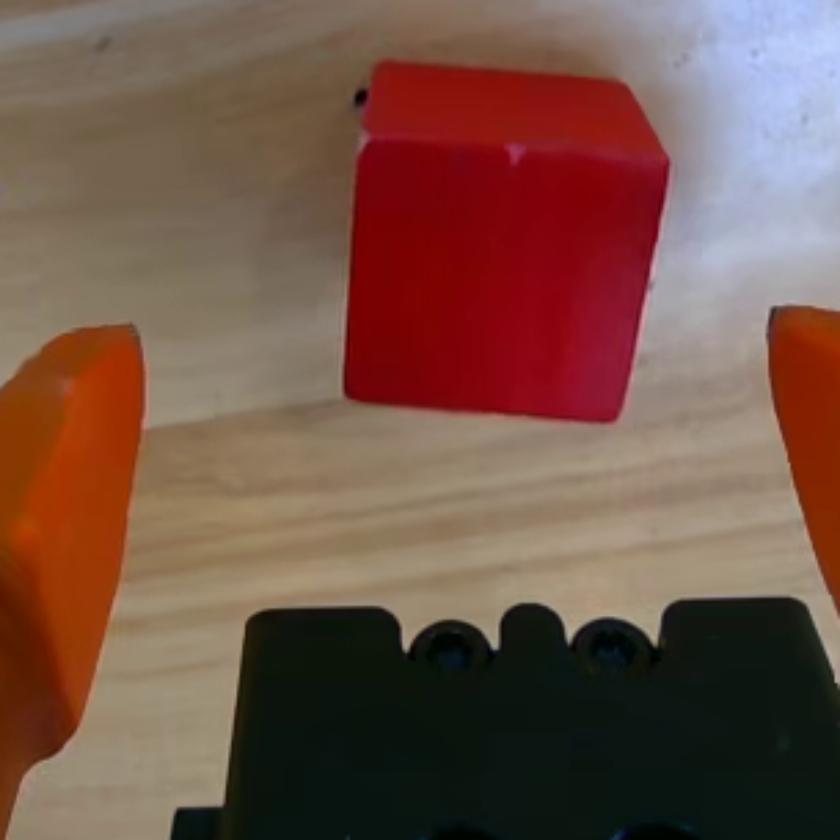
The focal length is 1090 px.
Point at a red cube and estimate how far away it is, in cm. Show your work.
Location: (508, 216)
Endpoints: (353, 229), (650, 254)
Size in the image = √((650 - 353)² + (254 - 229)²) = 298 px
True size ≈ 3.9 cm
Depth = focal length · true size / size in the image = 1090 · 3.9 / 298 = 14.3 cm
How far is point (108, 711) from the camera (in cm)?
23.8
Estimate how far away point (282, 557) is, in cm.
21.7
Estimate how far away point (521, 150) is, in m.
0.136
